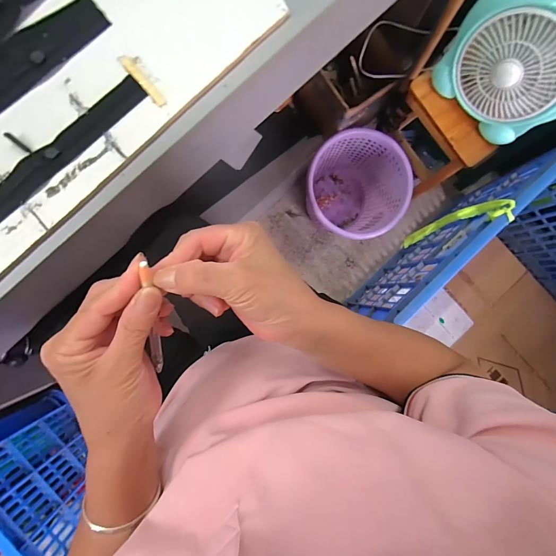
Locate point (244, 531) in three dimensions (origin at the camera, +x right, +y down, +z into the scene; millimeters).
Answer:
(-20, 155, 193)

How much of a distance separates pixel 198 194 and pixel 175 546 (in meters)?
0.854

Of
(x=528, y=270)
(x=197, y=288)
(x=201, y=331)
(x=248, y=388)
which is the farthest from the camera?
(x=528, y=270)

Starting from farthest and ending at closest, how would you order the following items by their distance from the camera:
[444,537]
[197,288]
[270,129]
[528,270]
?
1. [528,270]
2. [270,129]
3. [197,288]
4. [444,537]

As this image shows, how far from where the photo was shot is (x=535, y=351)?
1.046 meters

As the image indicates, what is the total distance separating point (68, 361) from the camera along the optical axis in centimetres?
21.3

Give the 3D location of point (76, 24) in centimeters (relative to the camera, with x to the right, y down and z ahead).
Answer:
(-22.0, -27.6, 34.4)

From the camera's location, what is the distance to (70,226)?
34.9 centimetres

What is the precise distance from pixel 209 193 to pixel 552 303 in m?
1.149

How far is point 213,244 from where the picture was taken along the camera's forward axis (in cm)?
23.5

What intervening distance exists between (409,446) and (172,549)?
17.3 centimetres

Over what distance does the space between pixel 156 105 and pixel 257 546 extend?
0.401 metres

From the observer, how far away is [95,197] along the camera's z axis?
0.350 metres

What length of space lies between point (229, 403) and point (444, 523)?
202 millimetres

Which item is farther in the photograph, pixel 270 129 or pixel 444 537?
pixel 270 129

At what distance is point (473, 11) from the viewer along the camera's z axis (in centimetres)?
54.8

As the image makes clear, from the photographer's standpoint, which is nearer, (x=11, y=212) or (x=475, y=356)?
(x=11, y=212)

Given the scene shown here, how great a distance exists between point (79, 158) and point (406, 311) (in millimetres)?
569

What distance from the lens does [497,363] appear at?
107.7cm

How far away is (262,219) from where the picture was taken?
109.6cm

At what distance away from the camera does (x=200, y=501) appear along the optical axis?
9.11 inches

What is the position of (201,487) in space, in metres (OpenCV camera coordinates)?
(-0.057, 0.157, 0.237)

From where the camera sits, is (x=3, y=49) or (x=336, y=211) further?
(x=336, y=211)
